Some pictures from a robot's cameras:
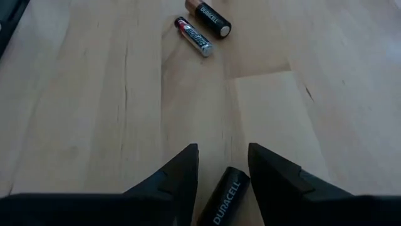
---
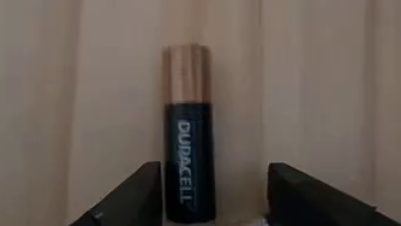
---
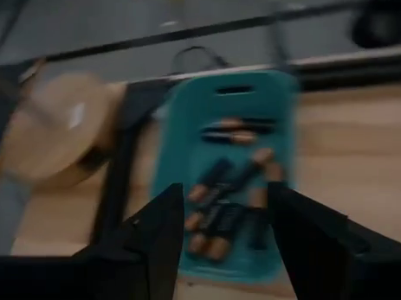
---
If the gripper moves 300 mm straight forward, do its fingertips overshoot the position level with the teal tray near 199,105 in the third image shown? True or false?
true
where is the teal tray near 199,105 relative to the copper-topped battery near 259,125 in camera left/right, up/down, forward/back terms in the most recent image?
left 54 mm, up 18 mm, forward 3 mm
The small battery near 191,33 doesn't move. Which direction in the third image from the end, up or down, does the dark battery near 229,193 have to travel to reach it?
up
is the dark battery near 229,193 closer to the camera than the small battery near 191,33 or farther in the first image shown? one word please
closer
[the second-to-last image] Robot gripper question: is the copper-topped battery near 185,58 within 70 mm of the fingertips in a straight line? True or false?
true
